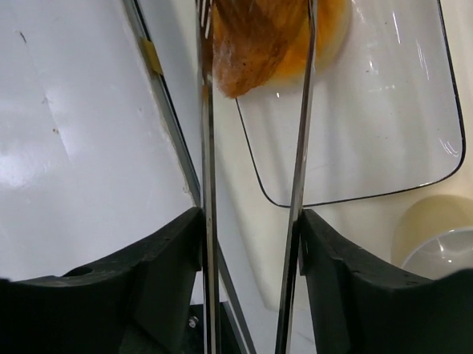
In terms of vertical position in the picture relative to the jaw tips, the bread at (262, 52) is further up.
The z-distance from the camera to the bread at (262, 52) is 20.8 centimetres.
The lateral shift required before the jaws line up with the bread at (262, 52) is 0.4 centimetres right.
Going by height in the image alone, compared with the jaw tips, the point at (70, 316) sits lower.
